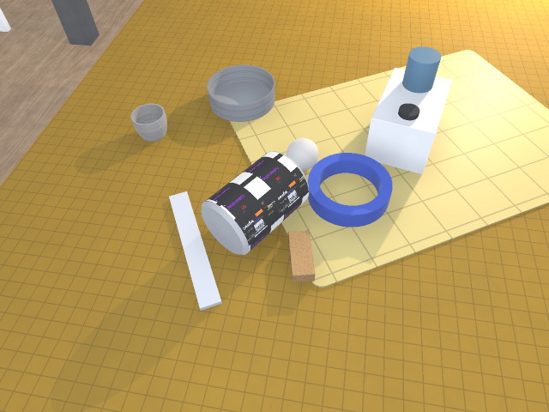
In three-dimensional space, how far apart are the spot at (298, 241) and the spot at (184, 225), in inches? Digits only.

5.6

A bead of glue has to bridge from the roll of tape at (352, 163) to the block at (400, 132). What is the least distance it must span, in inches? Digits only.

0.7

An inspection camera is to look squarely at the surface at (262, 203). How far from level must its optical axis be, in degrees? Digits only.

49

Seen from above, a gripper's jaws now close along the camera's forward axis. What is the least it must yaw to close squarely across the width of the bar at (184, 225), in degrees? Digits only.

70

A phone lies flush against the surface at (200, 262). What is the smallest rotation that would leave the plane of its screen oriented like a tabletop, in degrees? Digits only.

0

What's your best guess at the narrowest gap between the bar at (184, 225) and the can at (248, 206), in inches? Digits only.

0.6

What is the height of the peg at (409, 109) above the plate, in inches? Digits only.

0.3

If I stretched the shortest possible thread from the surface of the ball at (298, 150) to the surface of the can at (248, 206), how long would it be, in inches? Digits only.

1.2

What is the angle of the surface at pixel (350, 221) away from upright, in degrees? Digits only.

0

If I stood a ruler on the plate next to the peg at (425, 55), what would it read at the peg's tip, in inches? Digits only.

1.7

